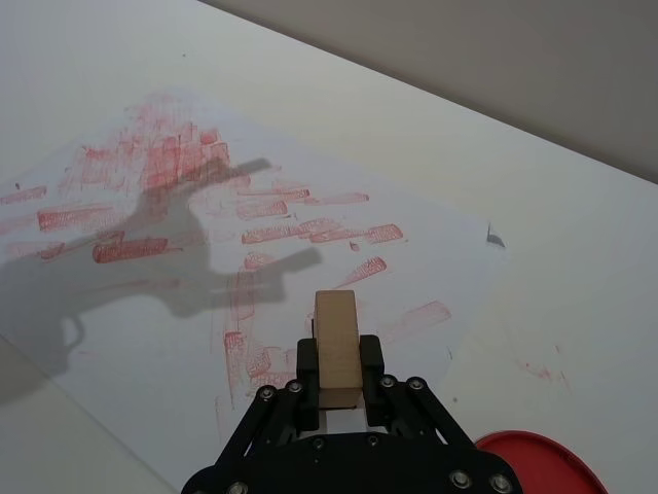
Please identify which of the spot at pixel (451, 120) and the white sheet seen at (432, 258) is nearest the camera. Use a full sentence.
Between the spot at pixel (451, 120) and the white sheet seen at (432, 258), the one more in the foreground is the white sheet seen at (432, 258).
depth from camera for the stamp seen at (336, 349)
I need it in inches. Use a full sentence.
Looking through the camera, the stamp seen at (336, 349) is about 6.4 inches away.
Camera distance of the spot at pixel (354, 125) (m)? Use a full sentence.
Measured from the camera, the spot at pixel (354, 125) is 0.307 meters away.
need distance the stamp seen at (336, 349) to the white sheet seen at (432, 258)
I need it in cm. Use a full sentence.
The 3D distance between the stamp seen at (336, 349) and the white sheet seen at (432, 258) comes to 10.0 centimeters.
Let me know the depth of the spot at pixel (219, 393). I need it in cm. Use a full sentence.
The spot at pixel (219, 393) is at a depth of 19.1 centimeters.
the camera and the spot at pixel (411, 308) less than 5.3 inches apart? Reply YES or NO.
NO
